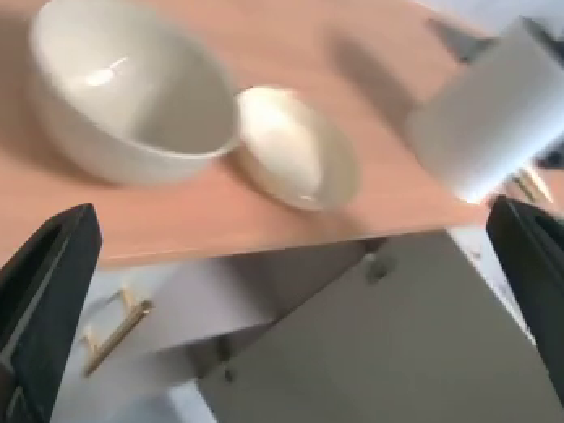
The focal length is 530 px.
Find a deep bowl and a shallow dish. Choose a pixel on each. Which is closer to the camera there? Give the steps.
Deep bowl: at (130, 81), depth ≈ 39.7 cm
Shallow dish: at (297, 148), depth ≈ 53.1 cm
Compare the depths: 39.7 < 53.1
Answer: deep bowl
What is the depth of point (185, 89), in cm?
40.1
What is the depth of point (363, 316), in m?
0.771
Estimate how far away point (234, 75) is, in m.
0.547
